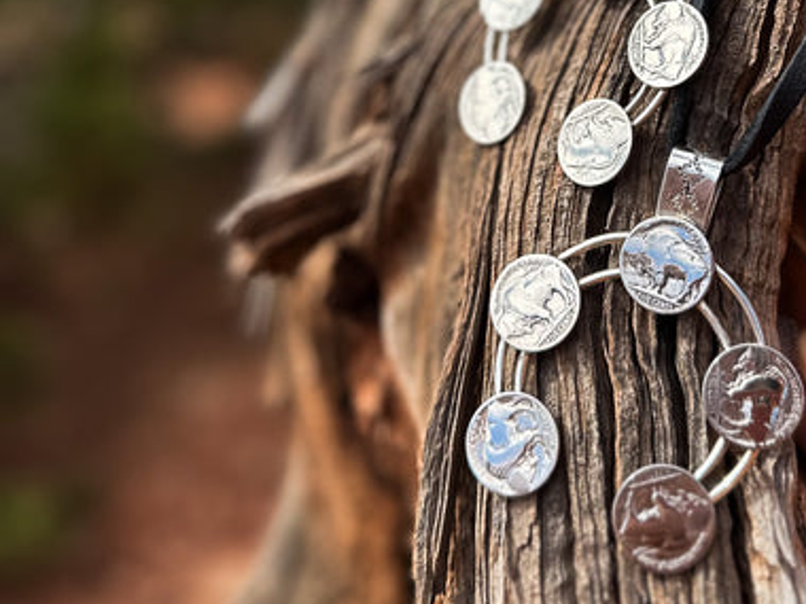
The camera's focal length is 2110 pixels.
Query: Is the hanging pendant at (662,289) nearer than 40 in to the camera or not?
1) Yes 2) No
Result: 1) Yes
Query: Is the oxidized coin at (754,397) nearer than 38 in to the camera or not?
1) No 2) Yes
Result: 2) Yes
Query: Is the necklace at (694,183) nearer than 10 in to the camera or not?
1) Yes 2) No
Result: 2) No
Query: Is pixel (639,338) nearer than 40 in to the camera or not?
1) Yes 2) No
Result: 1) Yes
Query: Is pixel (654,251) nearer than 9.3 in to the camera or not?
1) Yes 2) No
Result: 2) No
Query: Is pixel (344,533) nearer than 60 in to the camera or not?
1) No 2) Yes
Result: 2) Yes
